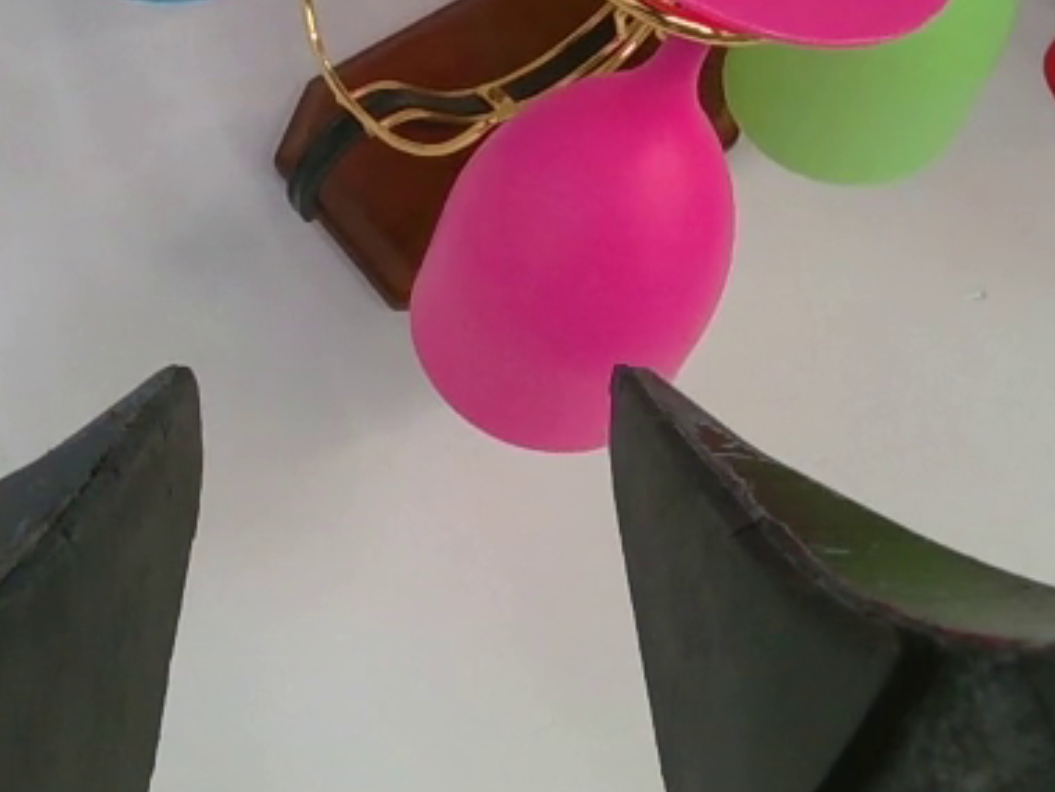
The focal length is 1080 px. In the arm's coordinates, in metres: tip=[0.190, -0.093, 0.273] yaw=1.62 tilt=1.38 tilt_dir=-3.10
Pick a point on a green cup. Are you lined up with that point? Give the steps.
Green cup: pixel (850, 115)
Spot straight below the gripper: (367, 676)
Error right in the image ≈ 0.147 m
Error up in the image ≈ 0.147 m
Image right, in the arm's axes = (cos(yaw), sin(yaw)) = (cos(1.62), sin(1.62)) = (-0.049, 0.999)
Image up, in the arm's axes = (-sin(yaw), cos(yaw)) = (-0.999, -0.049)
Move = error right × image right + error up × image up = 0.147 × (-0.049, 0.999) + 0.147 × (-0.999, -0.049) = (-0.154, 0.140) m
Target = tip + move = (0.190, -0.093) + (-0.154, 0.140) = (0.036, 0.047) m
Distance to move = √((-0.154)² + 0.140²) = 0.208 m
Lined up (within 0.02 m)? 0.208 ≥ 0.02, so no
